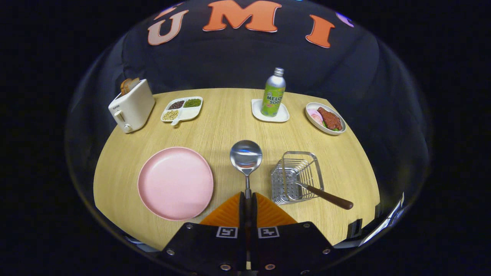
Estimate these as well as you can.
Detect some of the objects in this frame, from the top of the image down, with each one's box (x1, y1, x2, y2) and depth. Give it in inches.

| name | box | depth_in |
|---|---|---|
| green soda bottle | [261, 67, 286, 117] | 12.8 |
| white divided dish | [161, 96, 203, 125] | 16.3 |
| white divided dish | [251, 99, 290, 122] | 17.7 |
| brown meat | [318, 107, 343, 131] | 16.2 |
| pink plate | [138, 147, 213, 220] | 10.1 |

